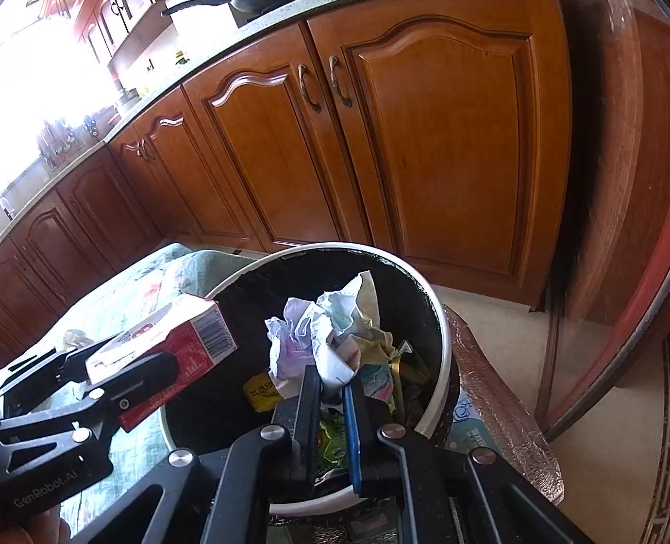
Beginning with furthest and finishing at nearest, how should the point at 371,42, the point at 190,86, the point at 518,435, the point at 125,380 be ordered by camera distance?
1. the point at 190,86
2. the point at 371,42
3. the point at 518,435
4. the point at 125,380

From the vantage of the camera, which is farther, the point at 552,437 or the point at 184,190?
the point at 184,190

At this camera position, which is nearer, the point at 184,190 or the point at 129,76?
the point at 184,190

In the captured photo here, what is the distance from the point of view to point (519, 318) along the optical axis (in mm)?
641

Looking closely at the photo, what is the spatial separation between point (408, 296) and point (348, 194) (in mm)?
517

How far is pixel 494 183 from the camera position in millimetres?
481

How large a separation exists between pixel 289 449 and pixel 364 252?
0.548 feet

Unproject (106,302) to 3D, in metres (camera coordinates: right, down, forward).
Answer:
(-0.338, 0.037, 0.348)

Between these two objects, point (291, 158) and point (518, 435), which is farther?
point (291, 158)

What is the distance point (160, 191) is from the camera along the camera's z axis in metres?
1.139

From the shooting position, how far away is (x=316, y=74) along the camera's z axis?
0.484 m

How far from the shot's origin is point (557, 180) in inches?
15.78

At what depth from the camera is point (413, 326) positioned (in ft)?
0.718

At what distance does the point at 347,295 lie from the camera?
132 millimetres

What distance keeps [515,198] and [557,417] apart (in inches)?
15.12

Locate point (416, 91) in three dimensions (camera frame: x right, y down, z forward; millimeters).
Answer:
(139, -312, 434)

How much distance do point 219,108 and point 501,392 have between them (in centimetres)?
86.3

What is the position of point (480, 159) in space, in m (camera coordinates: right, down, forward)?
(0.260, -0.206, 0.465)

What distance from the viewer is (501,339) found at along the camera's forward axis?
62.1 centimetres

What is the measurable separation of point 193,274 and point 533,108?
54.6 centimetres

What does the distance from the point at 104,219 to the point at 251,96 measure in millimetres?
1156

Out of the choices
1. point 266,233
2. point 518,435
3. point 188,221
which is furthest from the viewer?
point 188,221

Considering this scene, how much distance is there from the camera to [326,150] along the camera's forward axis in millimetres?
617
